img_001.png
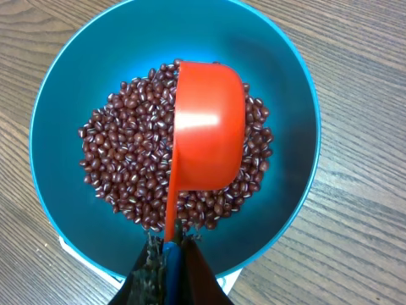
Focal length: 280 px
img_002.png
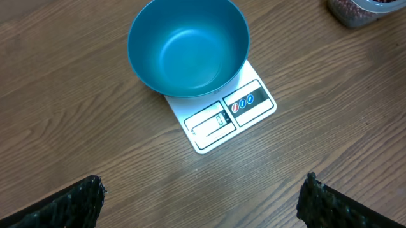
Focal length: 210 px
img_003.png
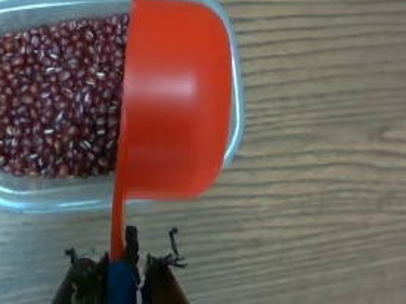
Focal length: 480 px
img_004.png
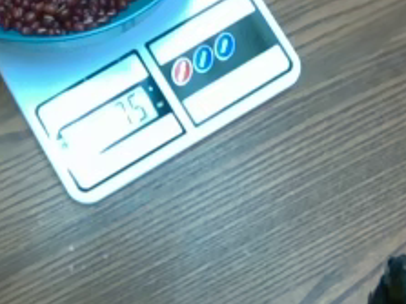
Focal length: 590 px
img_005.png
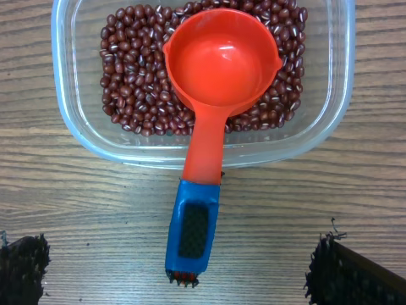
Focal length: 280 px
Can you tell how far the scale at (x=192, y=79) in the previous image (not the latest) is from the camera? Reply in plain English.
The photo places the scale at (x=192, y=79) in the previous image (not the latest) at a depth of 13.4 inches.
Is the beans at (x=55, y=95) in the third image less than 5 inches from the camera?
No
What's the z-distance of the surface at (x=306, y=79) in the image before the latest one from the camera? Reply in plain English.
The range from the camera to the surface at (x=306, y=79) in the image before the latest one is 14.4 inches.
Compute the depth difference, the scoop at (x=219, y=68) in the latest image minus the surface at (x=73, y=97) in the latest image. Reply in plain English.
Subtracting the depth of the surface at (x=73, y=97) in the latest image from that of the scoop at (x=219, y=68) in the latest image gives 1.0 inches.
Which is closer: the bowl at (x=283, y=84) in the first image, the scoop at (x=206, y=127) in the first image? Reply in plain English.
Weighing the bowl at (x=283, y=84) in the first image against the scoop at (x=206, y=127) in the first image for camera distance, the nearer is the scoop.
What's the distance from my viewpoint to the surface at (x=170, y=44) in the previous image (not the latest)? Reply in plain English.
The surface at (x=170, y=44) in the previous image (not the latest) appears at a camera distance of 13.3 inches.
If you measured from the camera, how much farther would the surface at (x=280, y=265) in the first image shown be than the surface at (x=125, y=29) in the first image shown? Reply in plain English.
From the camera, the surface at (x=280, y=265) in the first image shown is more distant than the surface at (x=125, y=29) in the first image shown by 2.2 inches.
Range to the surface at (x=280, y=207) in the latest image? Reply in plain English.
The estimated depth of the surface at (x=280, y=207) in the latest image from the camera is 9.0 inches.
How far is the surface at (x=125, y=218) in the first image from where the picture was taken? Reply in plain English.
The distance between the lens and the surface at (x=125, y=218) in the first image is 7.6 inches.
